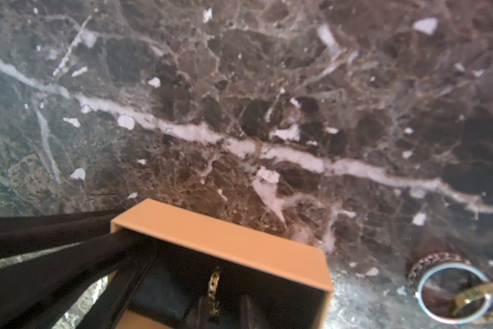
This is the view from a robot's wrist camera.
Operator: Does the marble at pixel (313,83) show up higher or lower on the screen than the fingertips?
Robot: Higher
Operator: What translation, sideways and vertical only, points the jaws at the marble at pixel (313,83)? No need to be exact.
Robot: 3 centimetres to the right / 7 centimetres up
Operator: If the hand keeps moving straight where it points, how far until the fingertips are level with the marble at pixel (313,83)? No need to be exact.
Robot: About 3 centimetres
